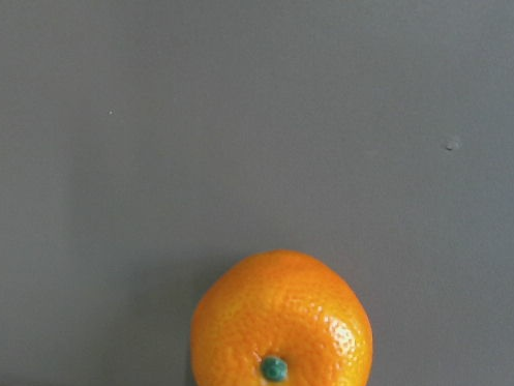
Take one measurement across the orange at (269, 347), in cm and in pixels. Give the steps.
Physical size: about 6.8 cm
Edges: (190, 347), (371, 347)
Apparent size = 371 - 190 = 181 px
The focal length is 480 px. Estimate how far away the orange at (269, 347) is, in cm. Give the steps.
Depth = focal length * physical size / apparent size = 480 * 6.8 / 181 = 18.0 cm
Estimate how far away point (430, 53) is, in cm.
21.2
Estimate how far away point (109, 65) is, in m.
0.232
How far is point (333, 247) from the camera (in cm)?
21.9
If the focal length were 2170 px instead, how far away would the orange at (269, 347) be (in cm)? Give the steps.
Depth = focal length * physical size / apparent size = 2170 * 6.8 / 181 = 81.5 cm
